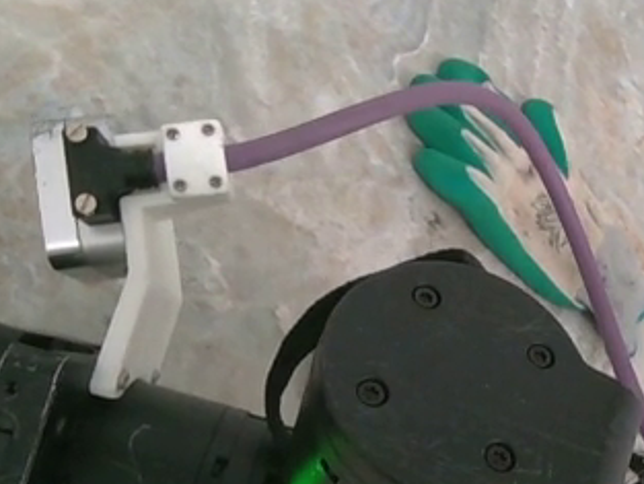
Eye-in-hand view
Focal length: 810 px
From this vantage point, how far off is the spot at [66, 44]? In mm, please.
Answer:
369 millimetres
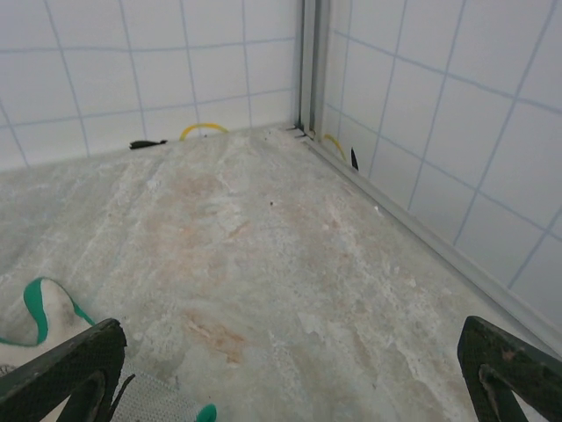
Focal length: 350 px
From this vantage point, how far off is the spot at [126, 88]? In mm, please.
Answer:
433 millimetres
